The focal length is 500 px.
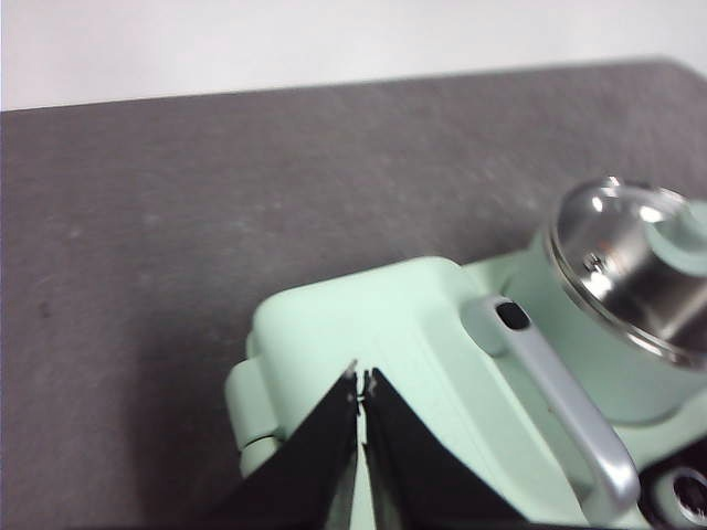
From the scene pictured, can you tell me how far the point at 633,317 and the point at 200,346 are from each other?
35.2 centimetres

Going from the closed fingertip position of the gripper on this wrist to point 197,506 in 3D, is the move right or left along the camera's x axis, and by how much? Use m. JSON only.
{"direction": "left", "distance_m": 0.107}

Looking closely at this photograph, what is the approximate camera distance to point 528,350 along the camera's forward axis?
0.961 ft

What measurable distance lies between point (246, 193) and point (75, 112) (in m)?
0.223

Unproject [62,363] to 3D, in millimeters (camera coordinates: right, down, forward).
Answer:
(-220, 73, 371)

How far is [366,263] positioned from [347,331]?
0.164m

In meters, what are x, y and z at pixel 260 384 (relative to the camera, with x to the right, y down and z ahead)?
(-0.061, 0.072, 0.301)

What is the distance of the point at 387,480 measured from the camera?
3.39 inches

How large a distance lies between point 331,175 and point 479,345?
29.9 centimetres

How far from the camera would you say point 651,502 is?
0.315m

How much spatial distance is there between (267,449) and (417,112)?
516mm

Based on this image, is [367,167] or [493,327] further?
[367,167]

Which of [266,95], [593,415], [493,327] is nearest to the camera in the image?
[593,415]

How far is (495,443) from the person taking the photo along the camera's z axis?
0.292 m

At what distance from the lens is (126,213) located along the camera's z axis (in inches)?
18.72

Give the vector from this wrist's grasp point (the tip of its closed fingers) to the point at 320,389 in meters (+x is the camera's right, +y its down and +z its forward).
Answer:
(-0.025, 0.044, 0.173)

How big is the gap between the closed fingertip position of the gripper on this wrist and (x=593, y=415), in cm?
19.9

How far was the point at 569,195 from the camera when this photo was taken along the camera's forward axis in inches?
14.13

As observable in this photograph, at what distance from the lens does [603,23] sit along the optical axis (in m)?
0.809

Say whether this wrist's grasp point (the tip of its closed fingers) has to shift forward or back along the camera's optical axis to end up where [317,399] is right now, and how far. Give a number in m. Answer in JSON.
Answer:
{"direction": "forward", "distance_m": 0.168}

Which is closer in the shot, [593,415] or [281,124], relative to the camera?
[593,415]

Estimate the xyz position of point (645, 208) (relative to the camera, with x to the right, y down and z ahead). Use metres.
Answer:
(0.213, -0.043, 0.378)

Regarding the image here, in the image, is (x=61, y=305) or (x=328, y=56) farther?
(x=328, y=56)

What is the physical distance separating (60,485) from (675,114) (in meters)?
0.903

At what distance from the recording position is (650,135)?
0.726m

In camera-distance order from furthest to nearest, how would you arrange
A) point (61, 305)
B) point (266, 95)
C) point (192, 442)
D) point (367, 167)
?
point (266, 95) > point (367, 167) > point (61, 305) > point (192, 442)

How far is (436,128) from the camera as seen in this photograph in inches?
25.80
